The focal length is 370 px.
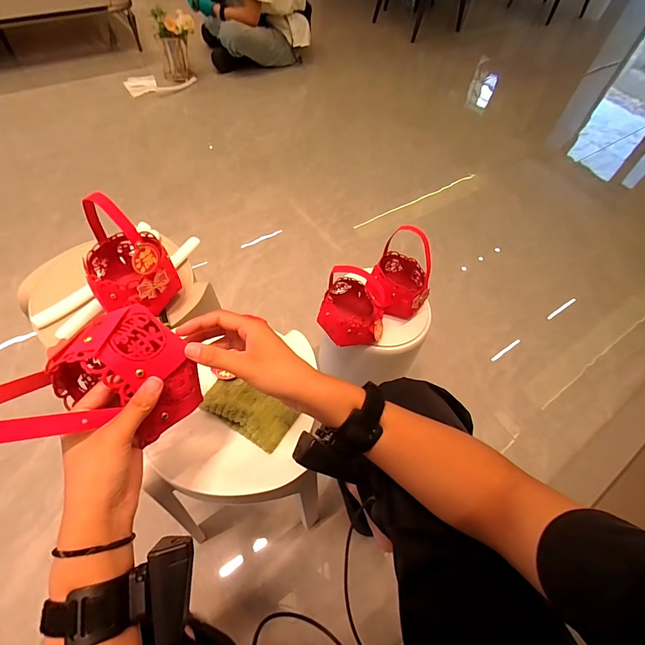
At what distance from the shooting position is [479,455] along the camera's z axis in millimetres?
357

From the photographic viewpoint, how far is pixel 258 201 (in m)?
1.41

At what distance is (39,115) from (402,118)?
5.265ft

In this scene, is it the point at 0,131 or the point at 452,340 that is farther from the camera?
the point at 0,131

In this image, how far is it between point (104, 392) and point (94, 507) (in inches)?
3.57

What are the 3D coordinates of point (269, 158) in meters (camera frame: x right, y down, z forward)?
(-0.226, -0.698, 1.574)

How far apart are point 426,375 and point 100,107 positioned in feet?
5.92

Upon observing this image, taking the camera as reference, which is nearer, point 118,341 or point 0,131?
point 118,341

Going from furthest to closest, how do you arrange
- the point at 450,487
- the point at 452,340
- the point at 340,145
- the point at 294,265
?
the point at 340,145, the point at 294,265, the point at 452,340, the point at 450,487

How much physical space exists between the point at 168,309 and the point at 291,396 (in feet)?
1.14

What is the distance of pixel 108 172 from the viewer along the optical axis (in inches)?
55.58

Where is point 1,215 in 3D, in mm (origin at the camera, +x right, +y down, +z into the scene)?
(-1110, -369, 1277)

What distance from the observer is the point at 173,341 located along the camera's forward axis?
34.6 cm

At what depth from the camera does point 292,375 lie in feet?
1.12

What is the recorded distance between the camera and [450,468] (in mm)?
346

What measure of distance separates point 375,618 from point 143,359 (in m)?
0.73

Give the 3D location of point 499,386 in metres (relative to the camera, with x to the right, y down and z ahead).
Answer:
(0.521, 0.189, 1.085)

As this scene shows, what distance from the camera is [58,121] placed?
1.57 metres

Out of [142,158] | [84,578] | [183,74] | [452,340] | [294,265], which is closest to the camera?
[84,578]

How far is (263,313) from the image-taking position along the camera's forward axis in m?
1.14

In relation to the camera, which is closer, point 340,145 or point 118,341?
point 118,341

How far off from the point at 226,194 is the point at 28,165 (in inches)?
31.07

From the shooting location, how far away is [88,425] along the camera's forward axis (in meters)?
0.30
